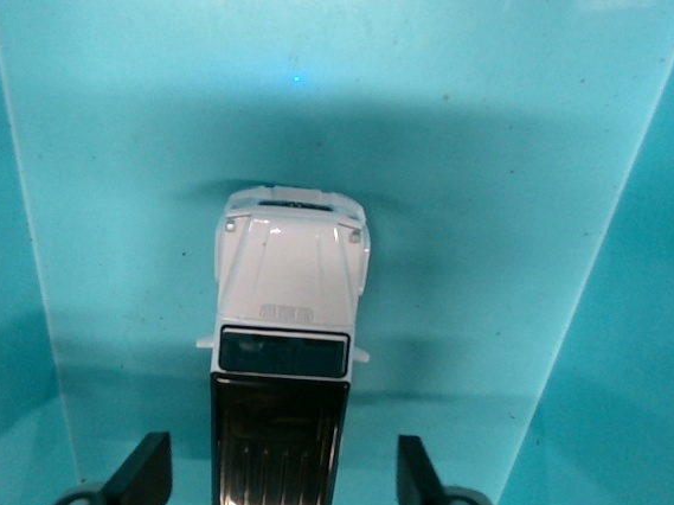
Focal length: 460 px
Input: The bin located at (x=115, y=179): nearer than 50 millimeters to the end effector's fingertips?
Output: no
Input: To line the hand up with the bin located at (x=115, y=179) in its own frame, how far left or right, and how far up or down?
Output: left 61 millimeters, up 97 millimeters
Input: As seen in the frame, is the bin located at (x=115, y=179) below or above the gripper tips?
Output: above
